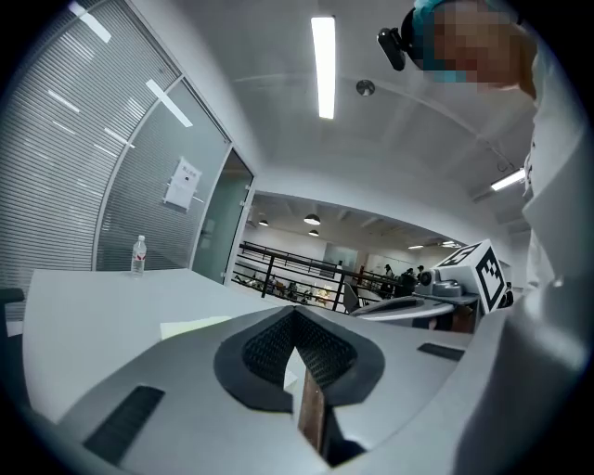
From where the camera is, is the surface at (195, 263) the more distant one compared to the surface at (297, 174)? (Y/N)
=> N
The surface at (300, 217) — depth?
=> 4.78 m
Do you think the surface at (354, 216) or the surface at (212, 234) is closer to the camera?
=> the surface at (212, 234)
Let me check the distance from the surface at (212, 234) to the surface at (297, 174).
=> 1.87 m
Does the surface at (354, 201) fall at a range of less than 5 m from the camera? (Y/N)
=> Y
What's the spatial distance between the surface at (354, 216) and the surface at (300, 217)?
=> 1.93 m
